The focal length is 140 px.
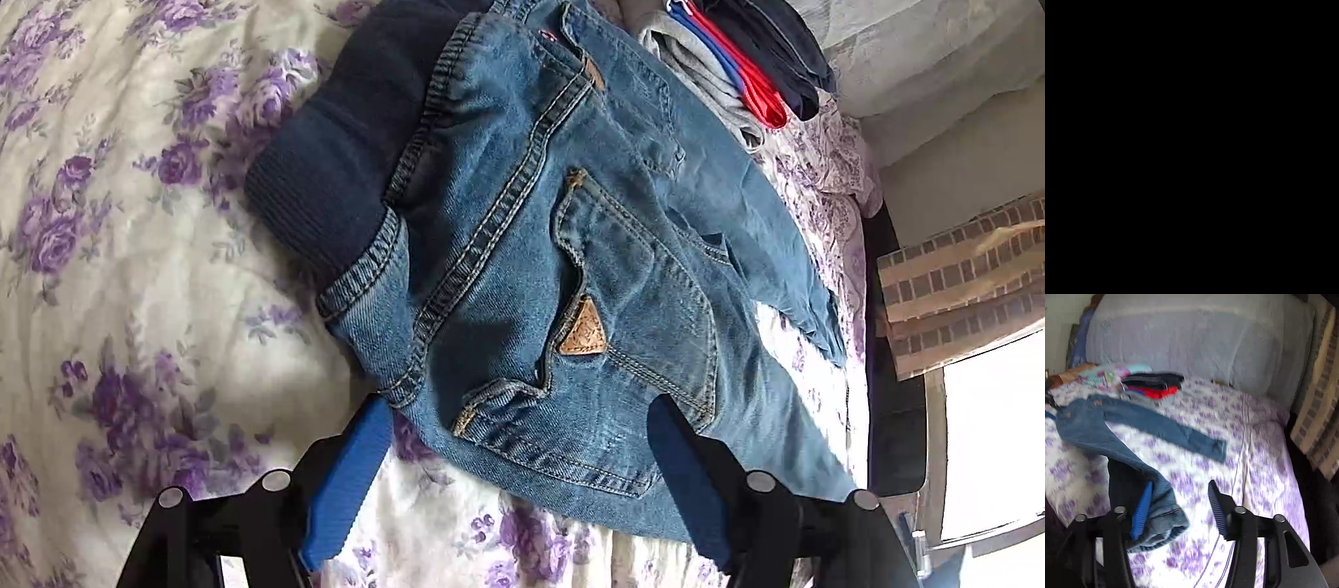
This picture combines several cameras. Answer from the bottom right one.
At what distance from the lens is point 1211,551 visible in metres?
0.177

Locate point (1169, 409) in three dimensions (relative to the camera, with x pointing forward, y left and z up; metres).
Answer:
(0.613, 0.100, 0.144)

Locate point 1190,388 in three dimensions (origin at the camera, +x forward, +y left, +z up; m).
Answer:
(0.814, 0.008, 0.325)

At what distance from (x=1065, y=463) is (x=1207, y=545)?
0.350 metres

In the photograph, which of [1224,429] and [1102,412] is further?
[1224,429]

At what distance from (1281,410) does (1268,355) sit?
360mm

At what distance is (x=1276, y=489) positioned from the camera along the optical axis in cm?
34.0

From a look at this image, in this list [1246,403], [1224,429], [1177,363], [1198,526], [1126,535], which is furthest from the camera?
[1177,363]

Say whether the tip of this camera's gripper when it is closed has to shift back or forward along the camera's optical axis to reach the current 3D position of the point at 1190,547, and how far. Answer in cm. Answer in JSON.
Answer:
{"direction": "forward", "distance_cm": 5.1}

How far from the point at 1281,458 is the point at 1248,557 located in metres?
0.536

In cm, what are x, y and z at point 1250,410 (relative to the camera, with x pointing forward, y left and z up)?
(73.4, -33.3, 17.2)

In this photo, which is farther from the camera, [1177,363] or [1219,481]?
[1177,363]

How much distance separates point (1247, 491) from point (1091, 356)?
1.734 meters

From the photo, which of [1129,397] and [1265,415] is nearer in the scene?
[1129,397]

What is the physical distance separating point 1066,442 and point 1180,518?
36.9cm

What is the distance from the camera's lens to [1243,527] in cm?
6.1

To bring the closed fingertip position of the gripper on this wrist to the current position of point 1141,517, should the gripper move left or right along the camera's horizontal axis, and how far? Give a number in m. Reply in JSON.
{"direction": "left", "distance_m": 0.022}

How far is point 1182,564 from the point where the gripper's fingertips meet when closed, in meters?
0.145

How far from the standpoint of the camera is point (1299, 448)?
0.452 metres

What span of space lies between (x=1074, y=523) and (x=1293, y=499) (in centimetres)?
47.5

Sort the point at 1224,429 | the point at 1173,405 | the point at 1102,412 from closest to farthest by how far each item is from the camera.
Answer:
the point at 1102,412 < the point at 1224,429 < the point at 1173,405

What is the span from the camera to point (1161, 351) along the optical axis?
890mm

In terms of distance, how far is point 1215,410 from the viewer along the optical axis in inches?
27.97

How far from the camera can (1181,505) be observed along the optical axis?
246 millimetres

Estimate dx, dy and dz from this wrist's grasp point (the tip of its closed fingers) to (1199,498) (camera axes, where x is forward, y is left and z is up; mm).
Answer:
(142, -26, -76)

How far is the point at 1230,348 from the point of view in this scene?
2.321ft

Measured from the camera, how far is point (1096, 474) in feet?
0.782
